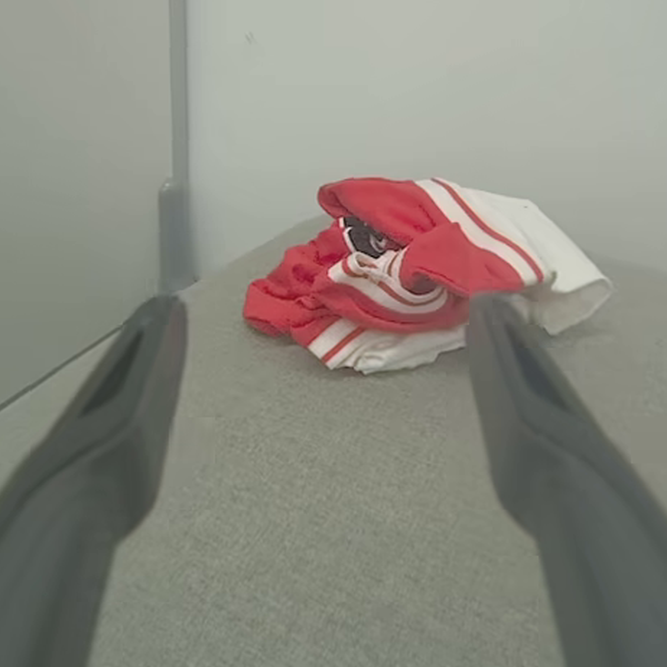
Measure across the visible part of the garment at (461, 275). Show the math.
Physical size: about 18.8 cm
Edges: (269, 275), (602, 275)
Size in the image = 602 - 269 = 333 px
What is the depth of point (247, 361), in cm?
38.9
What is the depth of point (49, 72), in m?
0.704
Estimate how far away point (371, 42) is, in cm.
75.5
